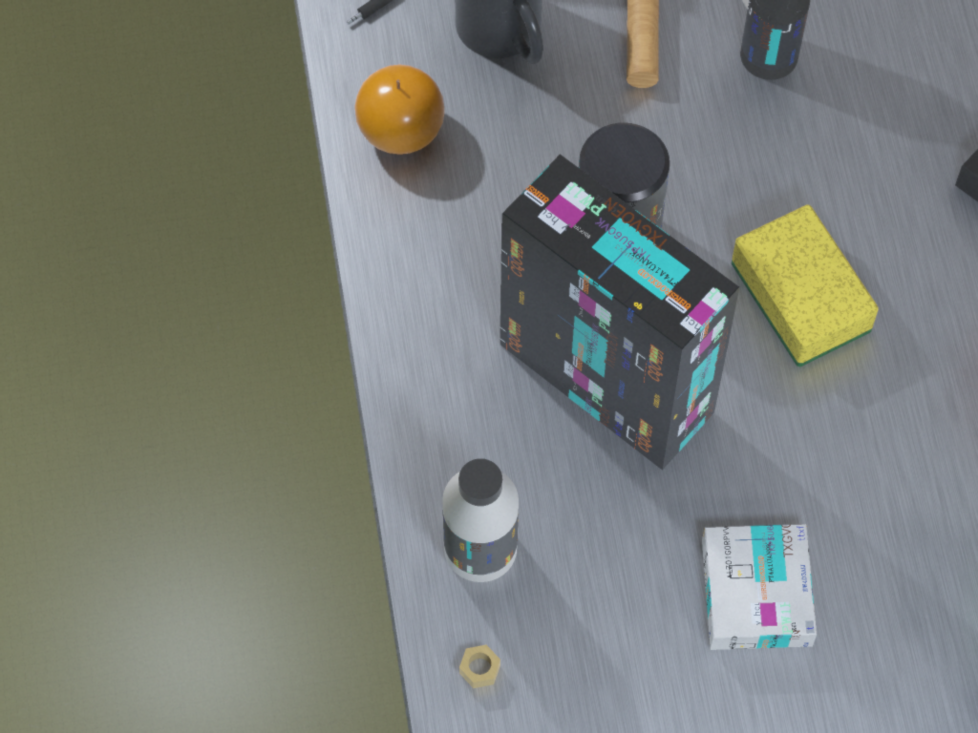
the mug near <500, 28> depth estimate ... 2.02 meters
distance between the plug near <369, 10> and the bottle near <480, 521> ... 0.49 meters
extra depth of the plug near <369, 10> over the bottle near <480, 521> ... 0.29 meters
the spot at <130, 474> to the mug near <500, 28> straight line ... 1.05 meters
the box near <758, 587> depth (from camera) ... 1.84 meters
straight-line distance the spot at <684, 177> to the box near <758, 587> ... 0.35 meters
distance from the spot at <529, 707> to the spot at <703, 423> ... 0.25 meters
